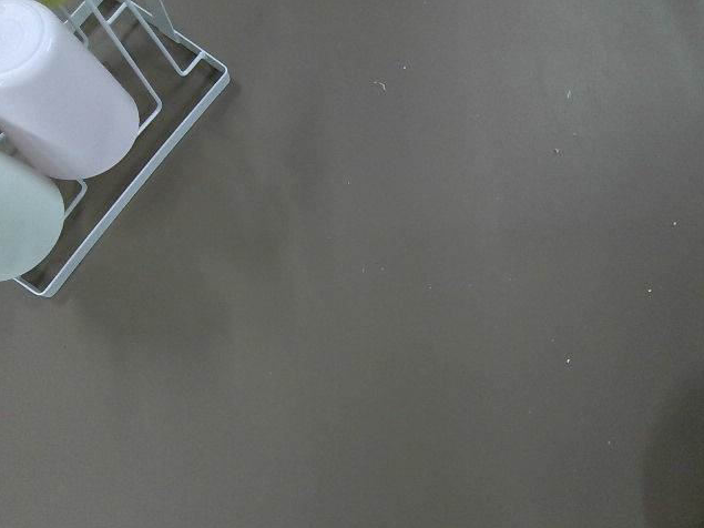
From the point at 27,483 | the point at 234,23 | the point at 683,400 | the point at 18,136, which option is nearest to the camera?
the point at 18,136

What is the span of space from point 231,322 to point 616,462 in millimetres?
343

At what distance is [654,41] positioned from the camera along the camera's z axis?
530 mm

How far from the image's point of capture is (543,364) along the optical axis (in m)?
0.44

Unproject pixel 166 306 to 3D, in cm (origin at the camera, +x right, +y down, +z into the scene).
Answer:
(-15.7, 3.6, 43.7)

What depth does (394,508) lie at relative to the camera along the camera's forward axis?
1.363 ft

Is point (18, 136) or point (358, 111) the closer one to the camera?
point (18, 136)

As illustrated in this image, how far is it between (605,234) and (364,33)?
29.7cm

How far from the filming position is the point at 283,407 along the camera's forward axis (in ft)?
1.39

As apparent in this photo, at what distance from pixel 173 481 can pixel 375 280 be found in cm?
23.2

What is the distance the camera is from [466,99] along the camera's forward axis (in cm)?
49.4

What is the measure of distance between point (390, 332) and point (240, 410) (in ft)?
0.46

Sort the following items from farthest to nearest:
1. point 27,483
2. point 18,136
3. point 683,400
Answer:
point 683,400 > point 27,483 > point 18,136

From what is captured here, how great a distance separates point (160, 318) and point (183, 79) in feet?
0.74

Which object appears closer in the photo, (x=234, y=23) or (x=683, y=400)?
(x=683, y=400)

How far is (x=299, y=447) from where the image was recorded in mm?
421

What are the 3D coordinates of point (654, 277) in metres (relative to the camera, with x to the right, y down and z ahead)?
(0.276, 0.013, 0.470)

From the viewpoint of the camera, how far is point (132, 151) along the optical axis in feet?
1.58

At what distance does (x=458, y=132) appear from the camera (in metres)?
0.48

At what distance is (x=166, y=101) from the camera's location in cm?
48.1

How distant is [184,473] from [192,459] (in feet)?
0.04

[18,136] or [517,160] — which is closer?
[18,136]

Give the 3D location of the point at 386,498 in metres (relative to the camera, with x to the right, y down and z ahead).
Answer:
(0.028, 0.190, 0.417)
